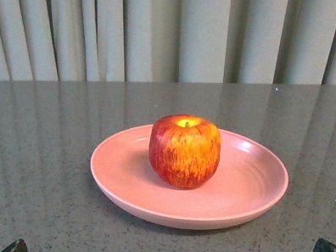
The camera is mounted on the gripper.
Along the gripper's pointing direction, would the apple at (184, 151) lie beyond a 11 cm advance?
Answer:
yep
What's the remaining forward stroke to the plate at (250, 189)? Answer in cm.
Answer:
About 20.7 cm, forward only.
State whether the plate at (250, 189) appears left or right of the gripper.
Answer:
The plate at (250, 189)? right.
In which lateral direction, left or right, does the apple at (184, 151) sit relative to the gripper?
Answer:
Right, as far as I can tell.
